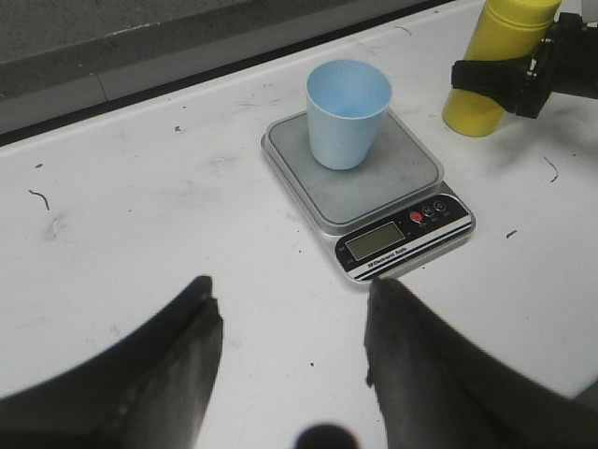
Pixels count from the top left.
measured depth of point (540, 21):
40.3 cm.
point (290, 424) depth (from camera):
34.9 cm.
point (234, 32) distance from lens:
53.2 cm.
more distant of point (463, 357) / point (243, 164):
Point (243, 164).
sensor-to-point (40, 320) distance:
38.6 cm.
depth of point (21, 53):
43.6 cm.
